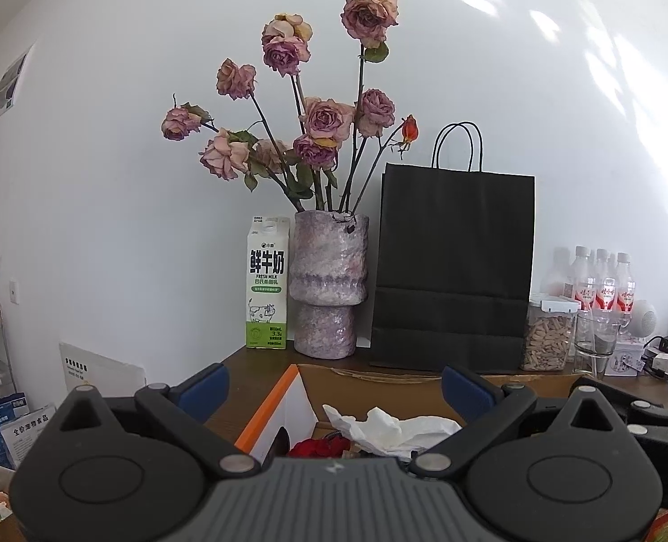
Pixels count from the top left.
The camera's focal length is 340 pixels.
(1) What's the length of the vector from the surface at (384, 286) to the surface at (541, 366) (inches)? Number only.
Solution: 12.4
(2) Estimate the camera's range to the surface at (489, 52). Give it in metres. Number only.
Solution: 0.541
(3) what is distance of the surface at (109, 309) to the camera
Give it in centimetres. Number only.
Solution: 75.0
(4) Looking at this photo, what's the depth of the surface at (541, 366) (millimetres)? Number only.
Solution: 479
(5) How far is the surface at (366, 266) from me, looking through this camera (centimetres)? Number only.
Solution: 55.9
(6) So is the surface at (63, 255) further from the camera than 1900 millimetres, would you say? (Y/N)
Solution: N
